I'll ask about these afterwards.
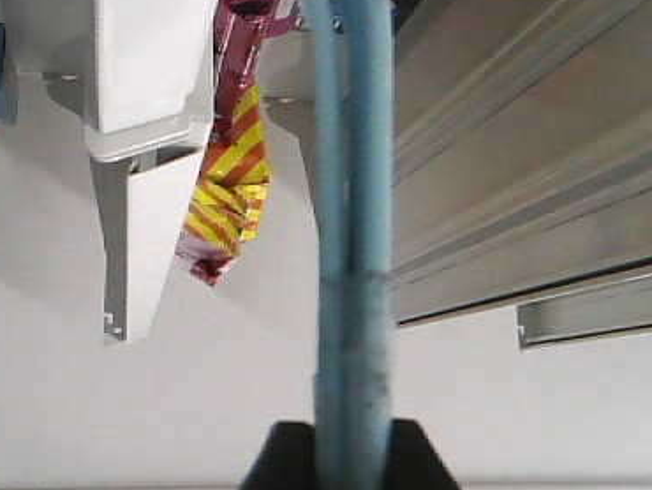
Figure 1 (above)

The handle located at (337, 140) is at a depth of 101 millimetres.
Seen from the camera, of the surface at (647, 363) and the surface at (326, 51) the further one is the surface at (647, 363).
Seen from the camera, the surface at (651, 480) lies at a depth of 1434 millimetres.
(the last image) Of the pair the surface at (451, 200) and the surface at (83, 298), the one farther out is the surface at (83, 298).
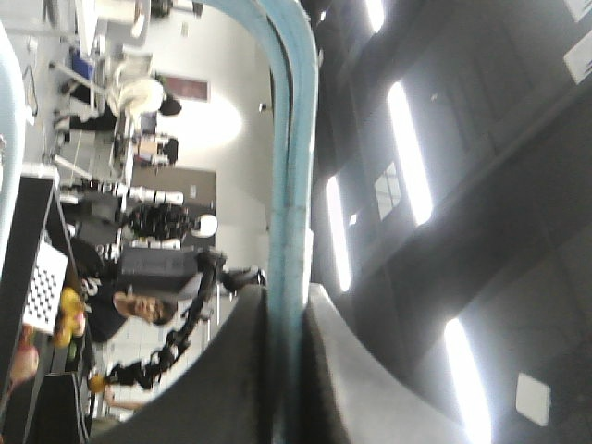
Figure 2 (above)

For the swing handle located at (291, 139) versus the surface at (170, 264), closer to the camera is the swing handle located at (291, 139).
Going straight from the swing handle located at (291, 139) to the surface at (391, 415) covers 55 millimetres.
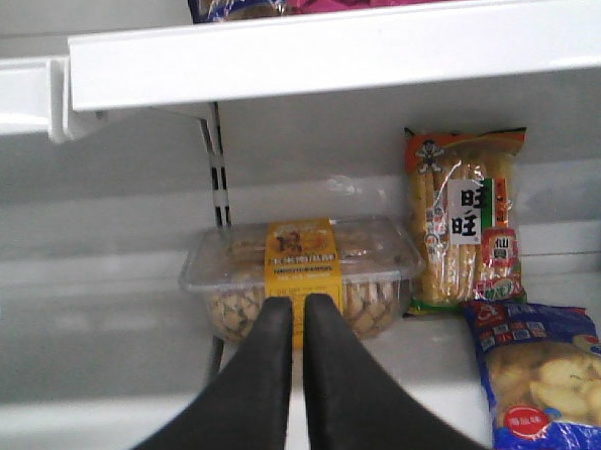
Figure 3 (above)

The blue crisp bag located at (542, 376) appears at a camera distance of 400 millimetres.
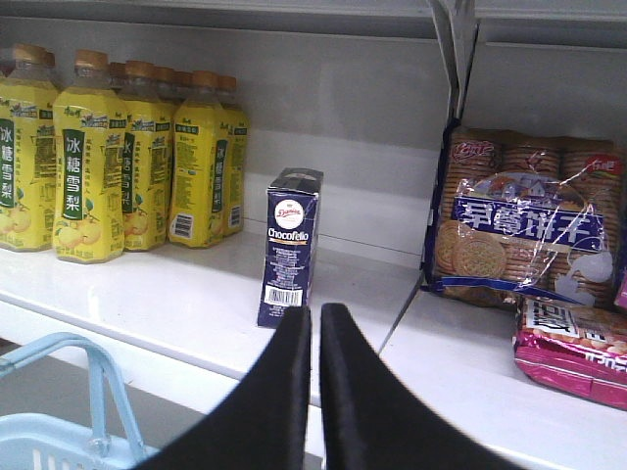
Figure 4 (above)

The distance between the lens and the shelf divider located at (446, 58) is 478 millimetres.
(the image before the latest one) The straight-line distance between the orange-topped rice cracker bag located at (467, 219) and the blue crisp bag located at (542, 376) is 194 millimetres.
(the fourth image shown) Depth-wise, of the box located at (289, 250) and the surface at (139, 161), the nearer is the box located at (289, 250).
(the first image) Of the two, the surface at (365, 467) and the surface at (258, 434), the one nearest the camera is the surface at (365, 467).
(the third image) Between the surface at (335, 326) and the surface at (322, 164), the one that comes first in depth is the surface at (335, 326).
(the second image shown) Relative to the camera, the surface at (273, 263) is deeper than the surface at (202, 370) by 22 millimetres.
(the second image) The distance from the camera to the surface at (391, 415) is 66 millimetres.
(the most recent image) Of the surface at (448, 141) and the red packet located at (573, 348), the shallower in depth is the red packet located at (573, 348).
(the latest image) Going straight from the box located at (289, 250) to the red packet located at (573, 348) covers 214 millimetres.
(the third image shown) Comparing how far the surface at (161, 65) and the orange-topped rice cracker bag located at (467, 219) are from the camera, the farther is the orange-topped rice cracker bag located at (467, 219).
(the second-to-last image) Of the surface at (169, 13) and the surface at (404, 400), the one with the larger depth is the surface at (169, 13).
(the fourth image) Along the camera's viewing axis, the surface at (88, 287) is 453 millimetres out.
